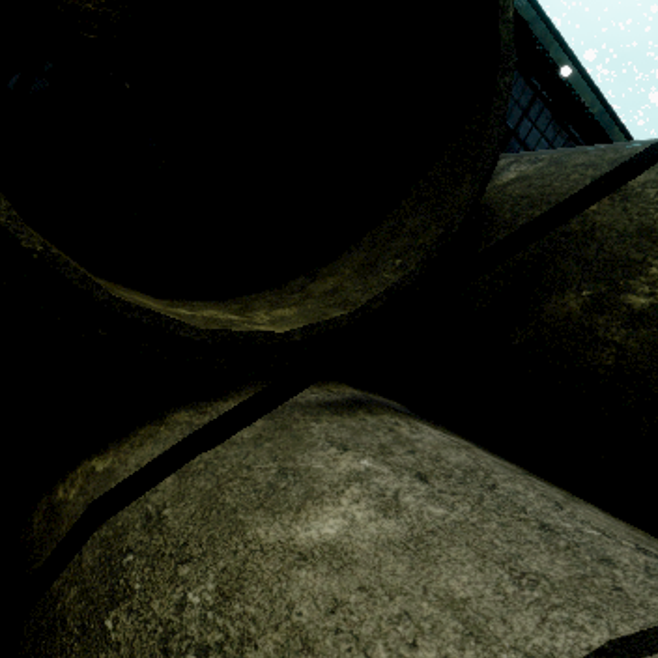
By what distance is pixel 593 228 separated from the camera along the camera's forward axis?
2154 millimetres

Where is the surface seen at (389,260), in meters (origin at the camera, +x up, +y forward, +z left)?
(0.25, 2.42, -0.24)

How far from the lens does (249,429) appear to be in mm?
1769

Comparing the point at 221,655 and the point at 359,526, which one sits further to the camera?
the point at 359,526

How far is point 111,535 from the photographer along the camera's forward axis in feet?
4.91

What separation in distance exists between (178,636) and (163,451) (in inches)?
30.5

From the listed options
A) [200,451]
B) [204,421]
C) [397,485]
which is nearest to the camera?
[397,485]

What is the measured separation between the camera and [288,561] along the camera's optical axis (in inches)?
44.0

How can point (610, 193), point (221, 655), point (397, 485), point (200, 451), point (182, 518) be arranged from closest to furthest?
point (221, 655), point (397, 485), point (182, 518), point (200, 451), point (610, 193)

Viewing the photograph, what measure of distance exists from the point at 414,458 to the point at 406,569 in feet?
1.61

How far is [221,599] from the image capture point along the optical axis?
3.62 ft

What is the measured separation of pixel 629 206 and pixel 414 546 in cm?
156

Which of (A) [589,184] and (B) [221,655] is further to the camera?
(A) [589,184]

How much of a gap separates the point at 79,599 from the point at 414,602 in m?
0.88

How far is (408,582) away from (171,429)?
1.11 metres

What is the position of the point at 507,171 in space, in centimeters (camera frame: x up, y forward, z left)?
(72, 296, -85)

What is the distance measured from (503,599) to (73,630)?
982 mm

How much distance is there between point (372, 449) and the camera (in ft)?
5.08

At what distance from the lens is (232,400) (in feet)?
6.62

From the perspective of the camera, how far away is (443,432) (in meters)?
1.95

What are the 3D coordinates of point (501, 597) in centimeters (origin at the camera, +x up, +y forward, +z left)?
(-45, 93, -29)

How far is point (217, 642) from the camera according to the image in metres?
1.01

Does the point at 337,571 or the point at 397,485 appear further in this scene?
the point at 397,485
